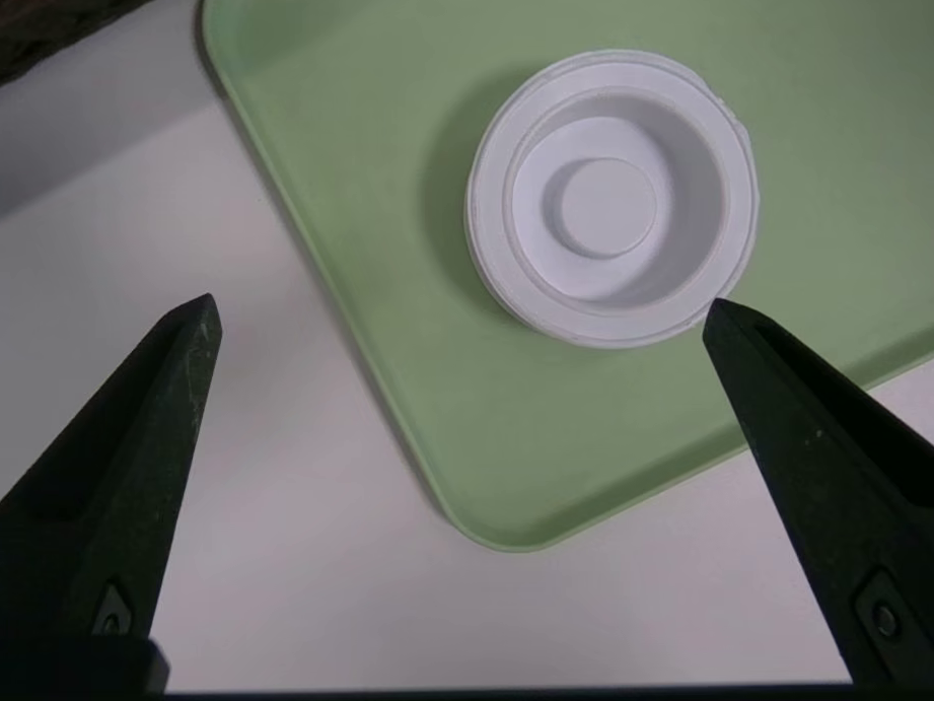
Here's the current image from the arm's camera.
For the white plastic dish, is its width over 20 cm? Yes or no?
No

Distance from the tray at (886, 70) to the white plastic dish at (612, 195) (cm)? A rough figure will do.
About 13 cm

